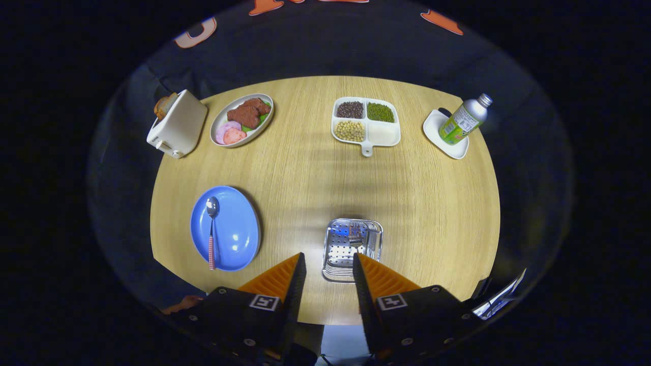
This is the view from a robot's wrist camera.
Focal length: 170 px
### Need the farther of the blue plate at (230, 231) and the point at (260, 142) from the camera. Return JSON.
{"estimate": "point at (260, 142)"}

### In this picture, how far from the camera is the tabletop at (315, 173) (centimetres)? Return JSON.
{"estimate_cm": 33.4}

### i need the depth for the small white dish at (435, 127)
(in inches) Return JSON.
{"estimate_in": 13.2}

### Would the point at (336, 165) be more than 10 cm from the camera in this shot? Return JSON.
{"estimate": true}

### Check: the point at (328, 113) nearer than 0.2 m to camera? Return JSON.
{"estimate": false}

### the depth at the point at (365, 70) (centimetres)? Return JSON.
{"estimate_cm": 42.0}

